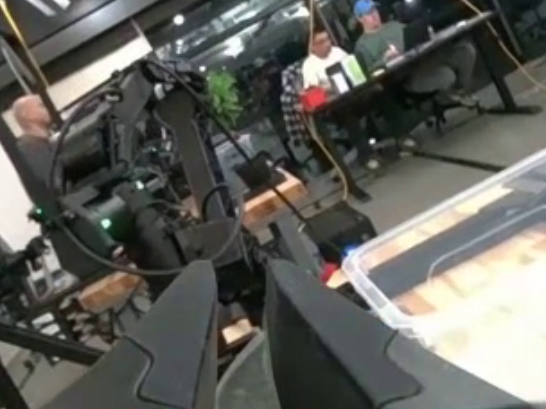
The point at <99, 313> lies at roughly 179 cm from the camera.
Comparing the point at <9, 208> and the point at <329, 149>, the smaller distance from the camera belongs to the point at <9, 208>.
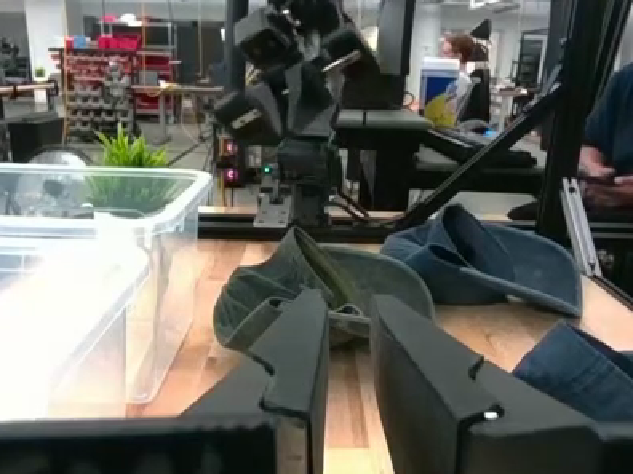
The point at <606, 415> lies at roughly 35 cm from the camera.
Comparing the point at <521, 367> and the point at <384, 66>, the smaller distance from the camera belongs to the point at <521, 367>.
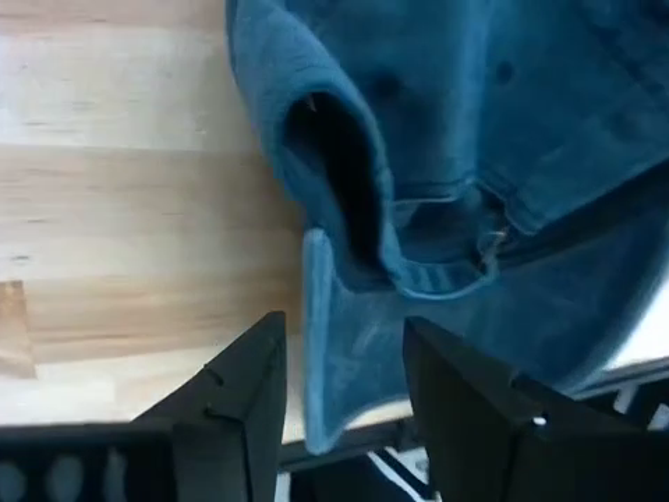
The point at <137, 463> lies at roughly 4 cm from the camera.
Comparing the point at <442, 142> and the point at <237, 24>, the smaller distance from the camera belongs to the point at <237, 24>.
